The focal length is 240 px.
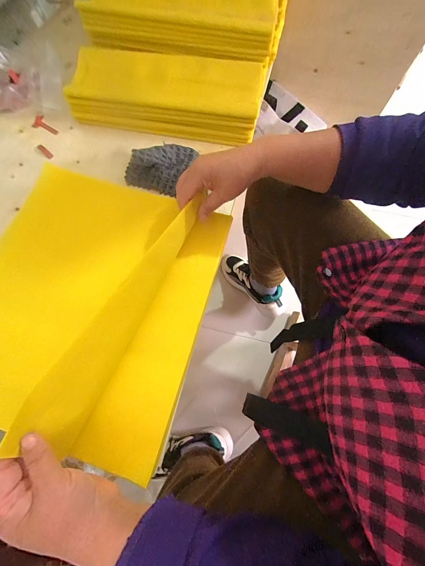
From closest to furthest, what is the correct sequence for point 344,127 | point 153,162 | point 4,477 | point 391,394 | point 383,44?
1. point 391,394
2. point 4,477
3. point 344,127
4. point 153,162
5. point 383,44

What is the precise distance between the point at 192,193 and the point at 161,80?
0.317m

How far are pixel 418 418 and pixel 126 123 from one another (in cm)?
61.9

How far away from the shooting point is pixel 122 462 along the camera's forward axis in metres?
0.264

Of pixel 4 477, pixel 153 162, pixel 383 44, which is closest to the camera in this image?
pixel 4 477

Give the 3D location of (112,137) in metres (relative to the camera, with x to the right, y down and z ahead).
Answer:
(-0.209, -0.303, 0.505)

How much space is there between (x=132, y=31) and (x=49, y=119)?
0.240 metres

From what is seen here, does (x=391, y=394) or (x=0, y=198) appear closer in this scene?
(x=391, y=394)

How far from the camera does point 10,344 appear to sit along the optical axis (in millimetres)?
301

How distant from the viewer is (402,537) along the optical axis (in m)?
0.138

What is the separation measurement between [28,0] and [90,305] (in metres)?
1.013

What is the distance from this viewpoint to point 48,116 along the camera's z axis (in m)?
0.503

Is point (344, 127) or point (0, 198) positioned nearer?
point (344, 127)

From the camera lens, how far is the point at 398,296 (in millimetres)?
208

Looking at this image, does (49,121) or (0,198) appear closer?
(0,198)

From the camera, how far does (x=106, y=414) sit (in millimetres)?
280

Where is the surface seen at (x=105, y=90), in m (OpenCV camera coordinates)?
(-0.202, -0.365, 0.457)

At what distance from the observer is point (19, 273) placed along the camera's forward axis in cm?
31.2

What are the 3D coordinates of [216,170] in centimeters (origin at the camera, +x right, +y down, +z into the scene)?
(0.5, -14.1, 30.2)

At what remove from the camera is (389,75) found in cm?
68.9

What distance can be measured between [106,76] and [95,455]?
24.48 inches

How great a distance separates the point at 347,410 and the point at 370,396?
2.7cm

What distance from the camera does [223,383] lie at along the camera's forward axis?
0.723 meters
